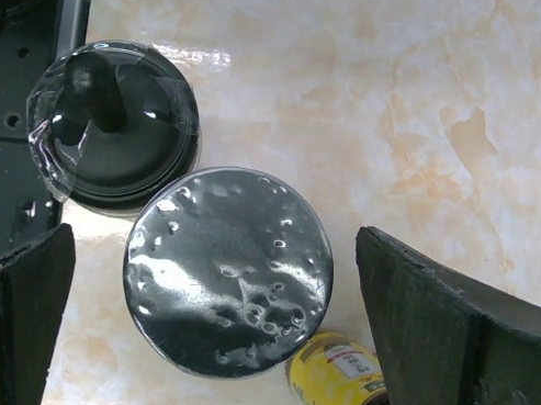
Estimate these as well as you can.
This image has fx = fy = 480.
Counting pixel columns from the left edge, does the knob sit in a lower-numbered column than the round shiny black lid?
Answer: Yes.
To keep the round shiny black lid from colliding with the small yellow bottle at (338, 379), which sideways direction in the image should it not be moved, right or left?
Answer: Right.
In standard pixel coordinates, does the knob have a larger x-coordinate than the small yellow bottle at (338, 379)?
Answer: No.
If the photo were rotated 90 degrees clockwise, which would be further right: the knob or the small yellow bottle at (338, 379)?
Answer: The knob.
